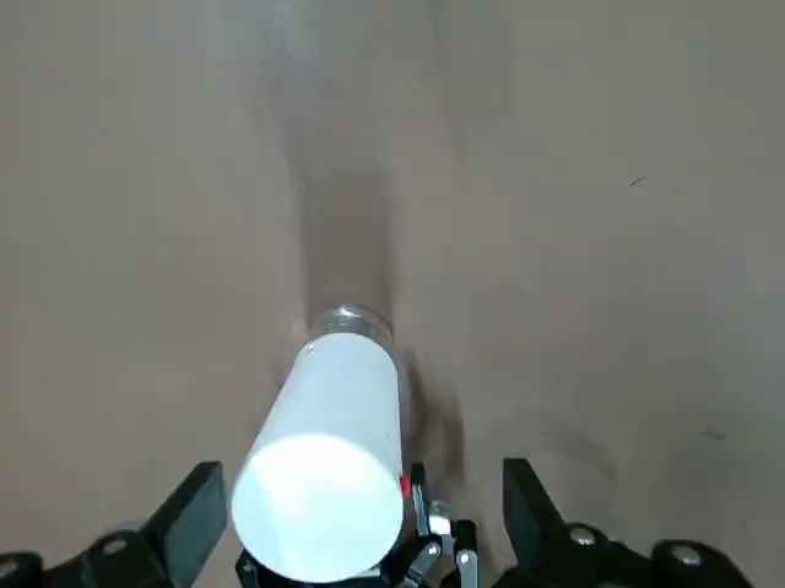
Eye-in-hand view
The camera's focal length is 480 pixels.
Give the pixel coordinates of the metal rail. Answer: Not visible
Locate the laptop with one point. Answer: Not in frame
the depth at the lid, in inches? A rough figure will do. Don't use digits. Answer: Six inches
